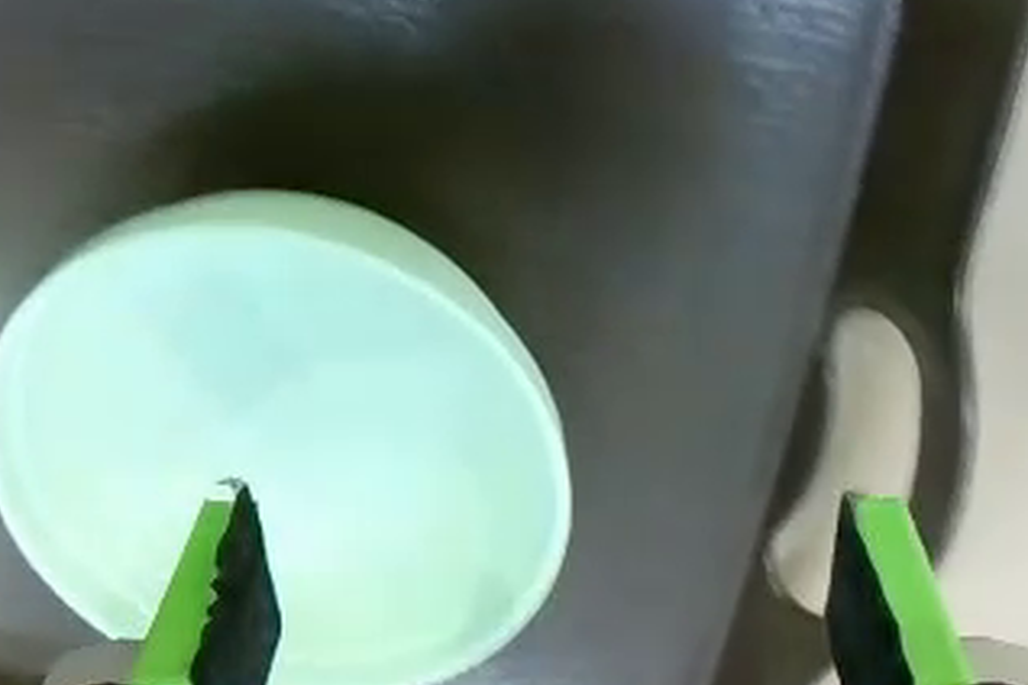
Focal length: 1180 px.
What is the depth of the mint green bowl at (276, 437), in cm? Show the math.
True size ≈ 11.2 cm
Opposite edges: (2, 332), (563, 549)
Apparent size = √((563 − 2)² + (549 − 332)²) = 602 px
Distance from the camera = focal length × true size / apparent size = 1180 × 11.2 / 602 = 22.0 cm
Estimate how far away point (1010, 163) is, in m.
0.24
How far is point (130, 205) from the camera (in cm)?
24.8
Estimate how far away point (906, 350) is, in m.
0.26
